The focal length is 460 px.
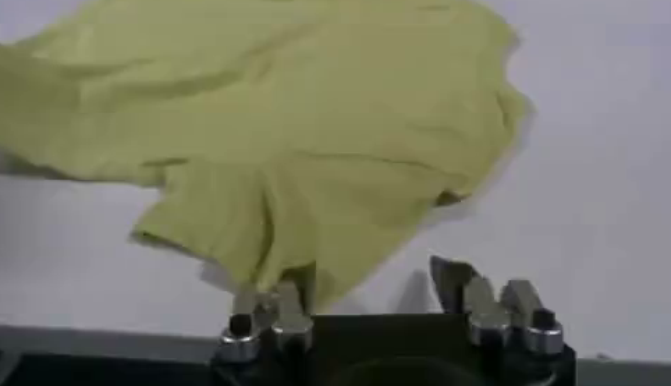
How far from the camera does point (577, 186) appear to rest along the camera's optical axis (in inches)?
11.21

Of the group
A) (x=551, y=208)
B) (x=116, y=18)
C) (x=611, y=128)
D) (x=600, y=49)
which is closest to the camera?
(x=551, y=208)

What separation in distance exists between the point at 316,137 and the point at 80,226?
160 millimetres

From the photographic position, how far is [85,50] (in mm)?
482

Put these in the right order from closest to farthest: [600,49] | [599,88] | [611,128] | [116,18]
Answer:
[611,128] < [599,88] < [600,49] < [116,18]

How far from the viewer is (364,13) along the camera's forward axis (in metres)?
0.53

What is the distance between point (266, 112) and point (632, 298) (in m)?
0.28

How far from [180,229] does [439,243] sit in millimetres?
146

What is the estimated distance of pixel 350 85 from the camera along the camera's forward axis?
15.70 inches

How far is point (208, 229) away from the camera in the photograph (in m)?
0.27

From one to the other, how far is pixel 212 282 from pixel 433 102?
22.4 centimetres

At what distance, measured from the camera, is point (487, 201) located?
28.0 centimetres

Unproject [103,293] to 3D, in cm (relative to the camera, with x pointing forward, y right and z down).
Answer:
(24.6, -11.9, 5.1)

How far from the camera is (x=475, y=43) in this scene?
450mm

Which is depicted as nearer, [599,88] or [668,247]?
[668,247]

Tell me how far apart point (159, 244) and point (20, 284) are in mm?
70

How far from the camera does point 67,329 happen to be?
9.12 inches

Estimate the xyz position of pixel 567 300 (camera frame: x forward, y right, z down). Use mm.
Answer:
(223, 115, 53)

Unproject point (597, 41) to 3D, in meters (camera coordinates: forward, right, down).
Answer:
(0.449, 0.270, -0.156)

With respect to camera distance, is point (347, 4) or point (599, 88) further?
point (347, 4)

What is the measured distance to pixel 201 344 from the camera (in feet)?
0.74

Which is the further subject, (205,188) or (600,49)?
(600,49)

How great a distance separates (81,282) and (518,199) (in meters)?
0.25
